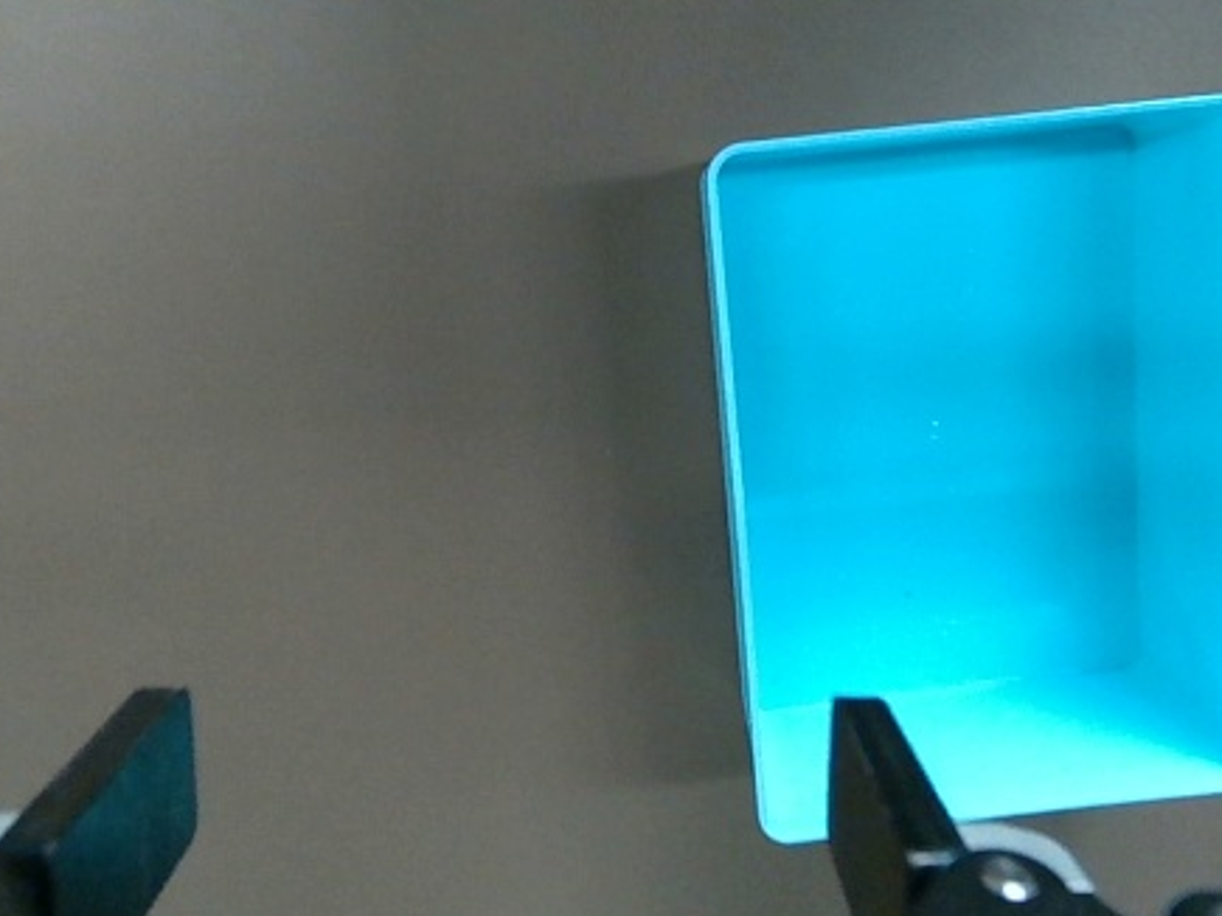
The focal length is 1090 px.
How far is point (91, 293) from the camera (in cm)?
53.0
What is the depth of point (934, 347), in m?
0.547
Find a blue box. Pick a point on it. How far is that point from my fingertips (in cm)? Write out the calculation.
Where the fingertips would meet: pixel (522, 720), depth ≈ 16.4 cm
Blue box: pixel (995, 327), depth ≈ 54.6 cm
Forward = object depth - fingertip depth = 54.6 - 16.4 = 38.2 cm
Right of the fingertips ≈ 21.3 cm
Down from the fingertips ≈ -5.8 cm
Total distance = √(forward² + right² + down²) = √(38.2² + 21.3² + (-5.8)²) = 44.1 cm
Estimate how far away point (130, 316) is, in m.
0.532
